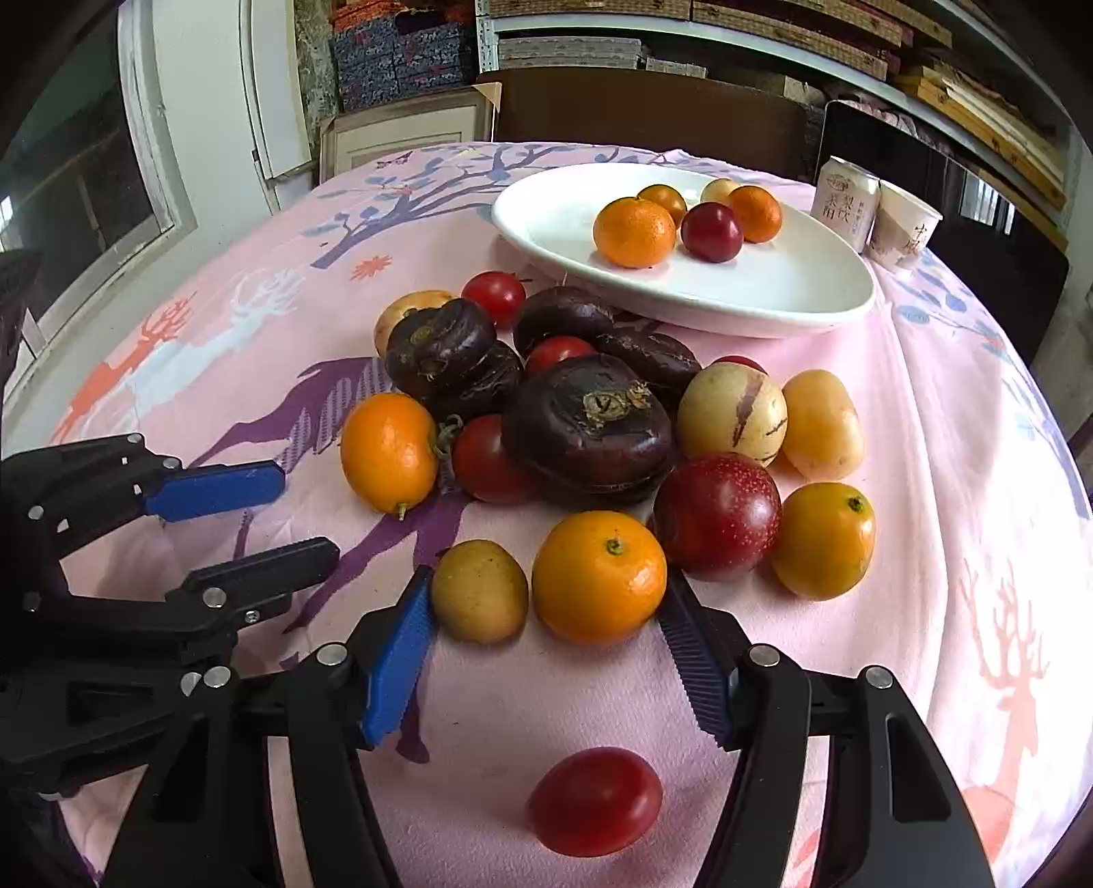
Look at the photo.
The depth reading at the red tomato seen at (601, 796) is 7.0 cm.
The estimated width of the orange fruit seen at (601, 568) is 3.3 cm.
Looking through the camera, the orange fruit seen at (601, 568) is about 9.4 cm away.
